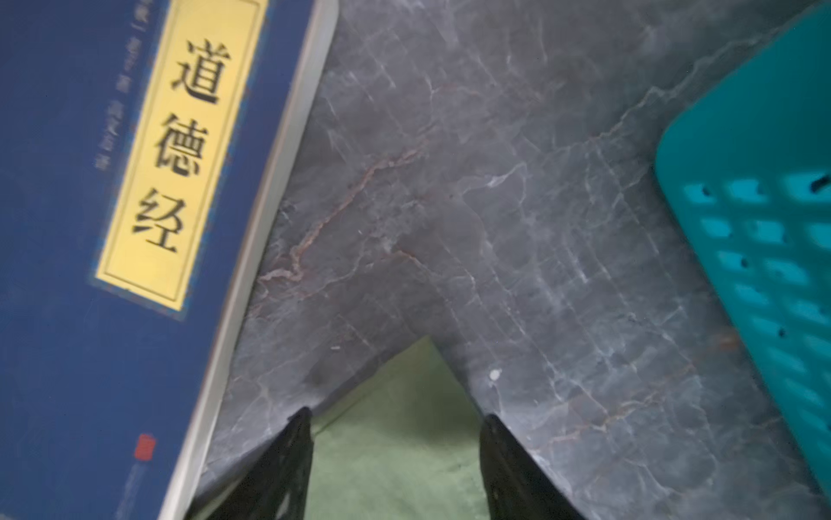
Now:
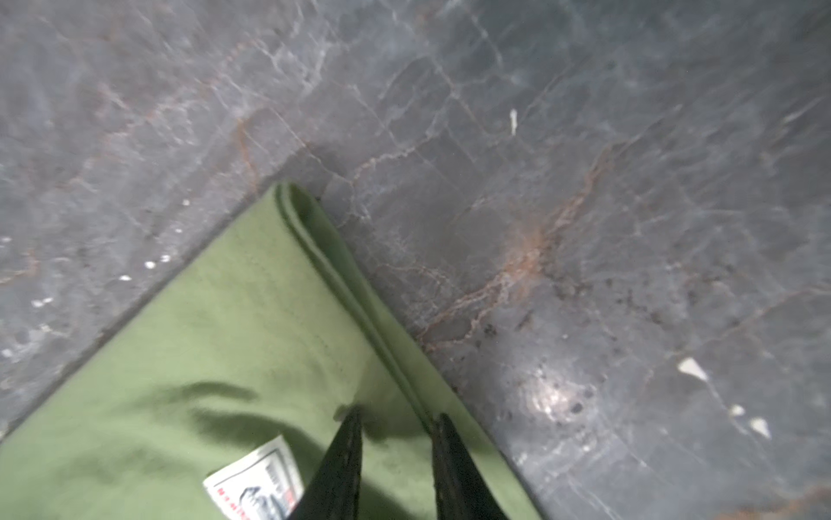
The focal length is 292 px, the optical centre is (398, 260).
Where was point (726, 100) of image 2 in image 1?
out of view
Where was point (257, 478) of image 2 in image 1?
out of view
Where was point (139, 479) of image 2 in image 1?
out of view
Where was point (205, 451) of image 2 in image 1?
out of view
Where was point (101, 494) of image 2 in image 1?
out of view
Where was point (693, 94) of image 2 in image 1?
out of view
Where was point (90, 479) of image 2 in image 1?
out of view
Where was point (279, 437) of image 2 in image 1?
out of view
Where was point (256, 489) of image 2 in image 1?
out of view
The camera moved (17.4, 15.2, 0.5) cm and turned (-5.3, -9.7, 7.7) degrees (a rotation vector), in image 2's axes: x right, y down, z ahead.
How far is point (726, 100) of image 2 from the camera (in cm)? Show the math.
Match in image 1: out of view, so can't triangulate
Depth by eye ≈ 7.6 cm
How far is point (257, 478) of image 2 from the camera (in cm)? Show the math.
Match in image 1: out of view, so can't triangulate
Depth by eye ≈ 11.2 cm
